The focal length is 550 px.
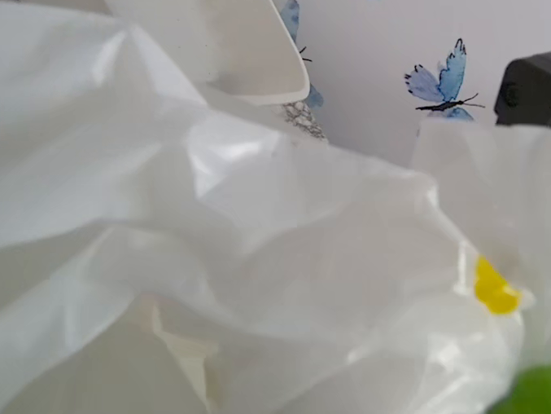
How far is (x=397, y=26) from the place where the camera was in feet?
2.25

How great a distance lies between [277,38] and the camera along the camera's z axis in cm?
51.9

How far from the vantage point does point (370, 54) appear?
0.71 m

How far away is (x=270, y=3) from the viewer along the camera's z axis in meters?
0.52

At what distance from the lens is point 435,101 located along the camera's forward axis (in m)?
0.70

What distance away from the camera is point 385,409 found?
0.08m

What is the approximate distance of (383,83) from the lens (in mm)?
719

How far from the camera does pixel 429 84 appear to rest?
69.7 cm
